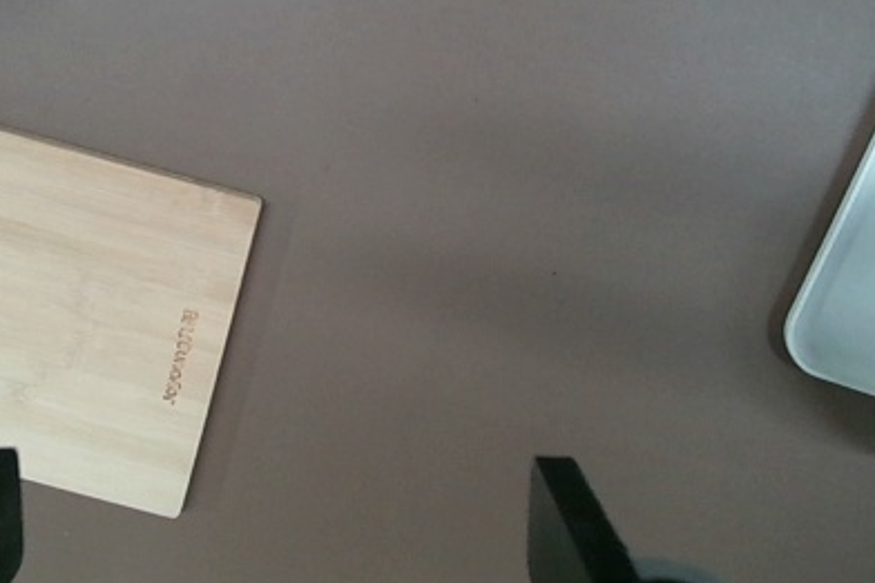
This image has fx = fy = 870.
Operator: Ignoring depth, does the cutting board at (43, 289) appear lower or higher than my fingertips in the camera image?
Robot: In the camera image, the cutting board at (43, 289) appears higher than the fingertips.
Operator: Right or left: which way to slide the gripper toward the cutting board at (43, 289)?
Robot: The answer is left.
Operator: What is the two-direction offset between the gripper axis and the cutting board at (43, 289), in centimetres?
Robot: Go 18.2 cm to the left and 4.8 cm down.
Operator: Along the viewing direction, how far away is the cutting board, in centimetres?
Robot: Estimated at 57.5 cm.
